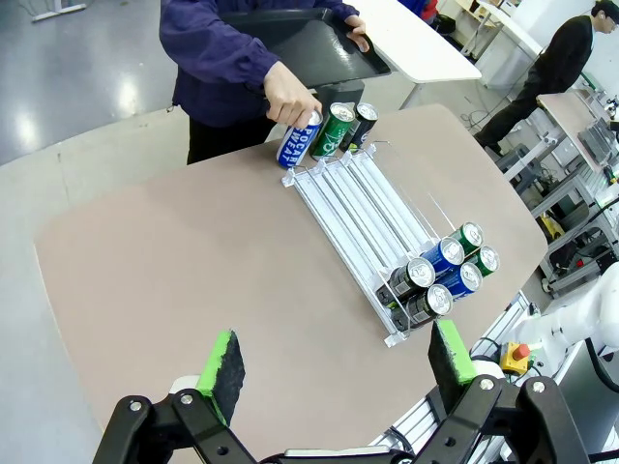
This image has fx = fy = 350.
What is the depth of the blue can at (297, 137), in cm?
63.3
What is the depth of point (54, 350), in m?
1.062
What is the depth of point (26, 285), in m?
1.116
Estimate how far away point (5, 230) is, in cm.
116.0
